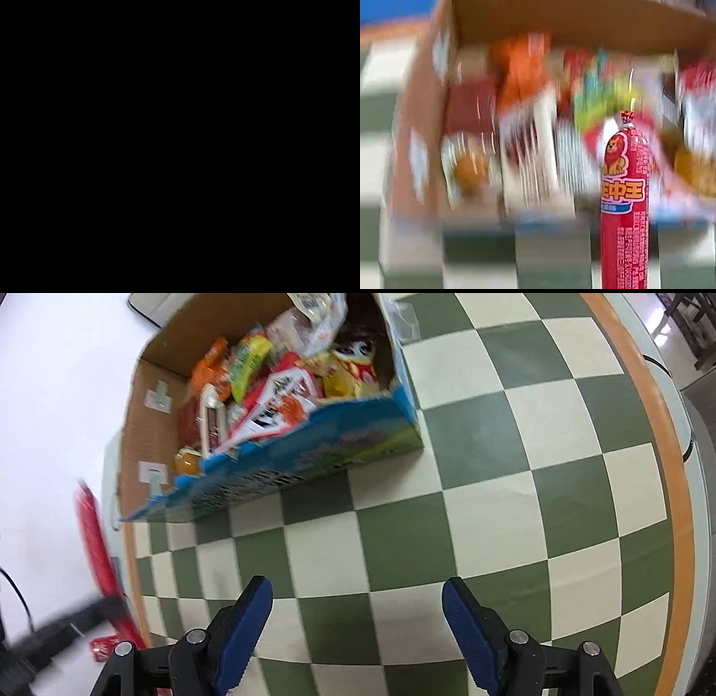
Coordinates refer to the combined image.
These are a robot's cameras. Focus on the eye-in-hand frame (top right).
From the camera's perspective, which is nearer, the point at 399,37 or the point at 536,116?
the point at 536,116

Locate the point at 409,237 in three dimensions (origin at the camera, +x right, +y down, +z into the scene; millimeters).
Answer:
(-158, 98, 330)

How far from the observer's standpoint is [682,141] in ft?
1.018

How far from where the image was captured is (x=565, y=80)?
359 millimetres

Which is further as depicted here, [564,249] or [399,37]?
[399,37]

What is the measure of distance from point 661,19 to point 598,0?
82mm

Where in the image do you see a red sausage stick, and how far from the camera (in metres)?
(625, 231), 0.101 metres

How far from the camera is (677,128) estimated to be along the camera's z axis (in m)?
0.319

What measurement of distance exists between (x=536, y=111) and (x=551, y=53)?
0.118 meters

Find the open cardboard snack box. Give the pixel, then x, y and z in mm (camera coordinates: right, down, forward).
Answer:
(590, 13), at (53, -163, 347)

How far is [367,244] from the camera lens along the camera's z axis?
32.6 centimetres

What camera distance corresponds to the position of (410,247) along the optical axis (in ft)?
1.069

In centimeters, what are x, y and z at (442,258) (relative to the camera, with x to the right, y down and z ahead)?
(-11.6, 12.0, 32.2)

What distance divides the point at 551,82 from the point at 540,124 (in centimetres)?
6.1

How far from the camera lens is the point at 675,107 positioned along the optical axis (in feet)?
1.109

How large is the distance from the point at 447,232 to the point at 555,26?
0.275 m

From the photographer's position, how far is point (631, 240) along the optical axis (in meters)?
0.101

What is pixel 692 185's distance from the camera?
0.928ft
